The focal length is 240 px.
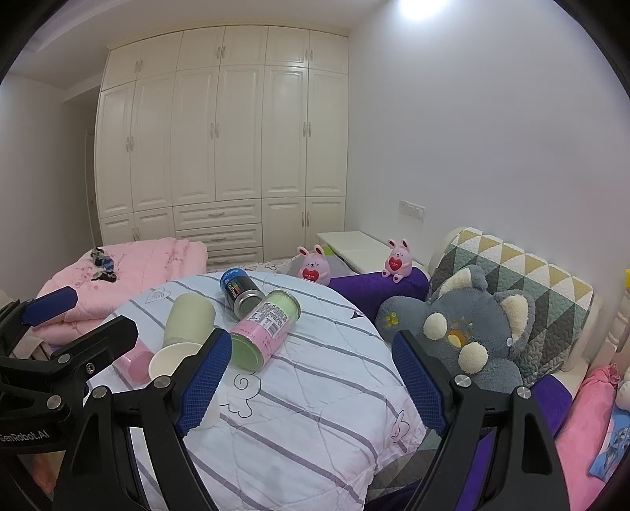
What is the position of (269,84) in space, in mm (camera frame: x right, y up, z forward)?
(-353, 1601, 1626)

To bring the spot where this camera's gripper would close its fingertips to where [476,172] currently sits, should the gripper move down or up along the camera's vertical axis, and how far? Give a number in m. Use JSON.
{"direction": "up", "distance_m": 0.489}

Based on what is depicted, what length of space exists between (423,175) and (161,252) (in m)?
1.602

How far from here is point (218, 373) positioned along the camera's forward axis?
0.096 meters

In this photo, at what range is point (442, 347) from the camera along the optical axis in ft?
2.124

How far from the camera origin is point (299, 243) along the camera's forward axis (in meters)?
2.264

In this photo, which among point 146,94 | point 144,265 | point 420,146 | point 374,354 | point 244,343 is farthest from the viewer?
point 146,94

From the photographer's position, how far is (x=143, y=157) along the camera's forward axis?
153.5 cm

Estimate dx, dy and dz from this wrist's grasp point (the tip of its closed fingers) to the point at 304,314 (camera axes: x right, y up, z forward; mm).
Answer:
(-12, -47, 322)

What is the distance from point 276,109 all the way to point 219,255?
139.2 cm

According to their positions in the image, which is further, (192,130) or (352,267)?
(192,130)

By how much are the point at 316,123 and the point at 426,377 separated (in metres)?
2.245

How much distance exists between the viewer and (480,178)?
855mm

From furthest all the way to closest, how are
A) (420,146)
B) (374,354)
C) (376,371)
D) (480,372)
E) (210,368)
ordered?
1. (420,146)
2. (480,372)
3. (374,354)
4. (376,371)
5. (210,368)

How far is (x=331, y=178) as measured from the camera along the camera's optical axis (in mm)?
2125

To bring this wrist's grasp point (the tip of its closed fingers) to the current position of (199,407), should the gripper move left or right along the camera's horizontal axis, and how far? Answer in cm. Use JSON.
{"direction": "left", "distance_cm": 4.4}

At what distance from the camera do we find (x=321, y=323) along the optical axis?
16.64 inches

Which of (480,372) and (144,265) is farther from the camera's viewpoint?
(144,265)

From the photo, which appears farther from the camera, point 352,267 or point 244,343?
point 352,267

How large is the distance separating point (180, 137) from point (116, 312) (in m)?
1.800

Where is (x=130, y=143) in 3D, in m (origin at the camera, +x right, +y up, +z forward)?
(-1.543, 1.081, 1.439)

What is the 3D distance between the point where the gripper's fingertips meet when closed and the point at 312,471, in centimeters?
17.0

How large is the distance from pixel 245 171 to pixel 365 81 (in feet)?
4.243

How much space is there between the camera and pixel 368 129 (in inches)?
65.33

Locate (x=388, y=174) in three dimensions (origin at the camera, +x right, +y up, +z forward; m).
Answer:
(0.542, 0.671, 1.557)

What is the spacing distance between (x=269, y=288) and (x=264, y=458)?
0.386m

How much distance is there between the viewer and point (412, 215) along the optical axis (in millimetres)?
1381
